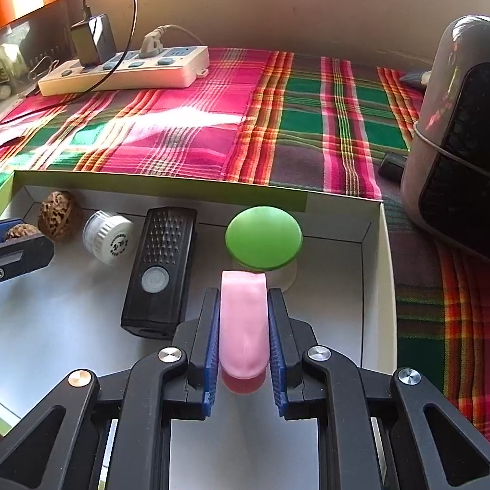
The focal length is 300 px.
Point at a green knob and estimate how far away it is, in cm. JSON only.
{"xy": [264, 237], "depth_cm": 12.5}
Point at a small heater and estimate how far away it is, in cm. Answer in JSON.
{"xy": [481, 137], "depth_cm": 9.6}
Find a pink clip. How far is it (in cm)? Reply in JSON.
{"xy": [243, 335], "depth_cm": 9.9}
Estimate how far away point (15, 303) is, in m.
0.14
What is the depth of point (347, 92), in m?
0.28
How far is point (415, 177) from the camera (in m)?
0.14
